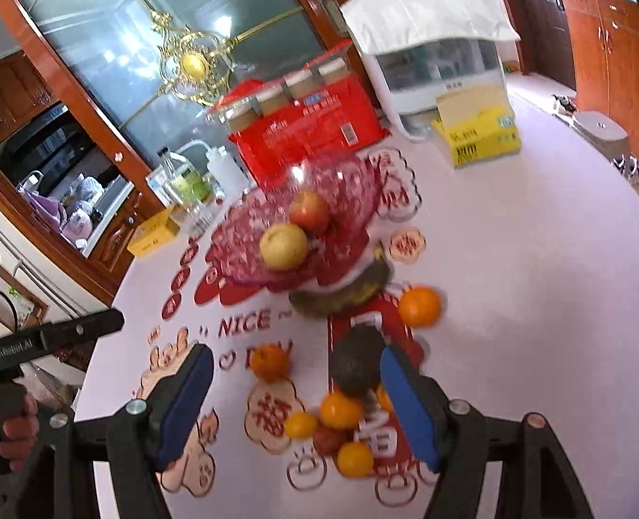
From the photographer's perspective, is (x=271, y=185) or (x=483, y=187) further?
(x=271, y=185)

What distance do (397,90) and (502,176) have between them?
222 mm

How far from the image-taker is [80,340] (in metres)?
0.133

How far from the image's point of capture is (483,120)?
0.372m

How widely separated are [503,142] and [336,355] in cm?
41.0

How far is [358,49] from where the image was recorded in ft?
1.456

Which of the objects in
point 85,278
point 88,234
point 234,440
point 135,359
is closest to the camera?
point 234,440

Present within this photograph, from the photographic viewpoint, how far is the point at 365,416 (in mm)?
253

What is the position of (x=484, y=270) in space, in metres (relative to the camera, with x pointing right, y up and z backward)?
(0.192, -0.011, -0.297)

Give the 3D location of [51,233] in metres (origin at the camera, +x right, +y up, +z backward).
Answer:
(-1.258, 0.141, -0.927)

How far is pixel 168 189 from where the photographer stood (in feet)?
2.284

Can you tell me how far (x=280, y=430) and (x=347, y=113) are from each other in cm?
53.3

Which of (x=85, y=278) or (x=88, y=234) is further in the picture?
(x=88, y=234)

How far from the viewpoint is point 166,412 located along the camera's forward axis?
0.067 meters

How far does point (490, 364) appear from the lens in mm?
232

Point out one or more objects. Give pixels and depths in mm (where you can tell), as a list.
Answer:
- red glass fruit bowl (344, 192)
- dark avocado (355, 363): 244 mm
- red apple (310, 211): 417 mm
- yellow apple (283, 245): 382 mm

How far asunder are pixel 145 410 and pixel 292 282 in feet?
1.139

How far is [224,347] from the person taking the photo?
38.4 centimetres
